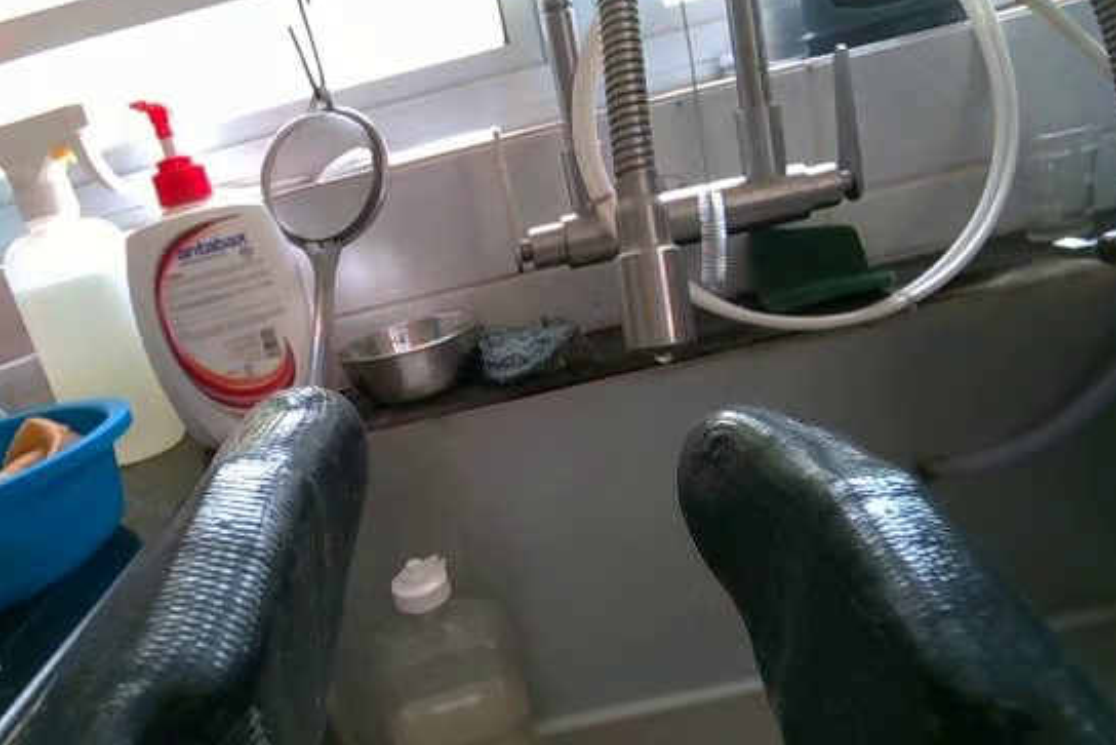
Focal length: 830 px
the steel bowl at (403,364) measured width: 2.9 inches.
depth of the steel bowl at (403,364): 18.1 inches.
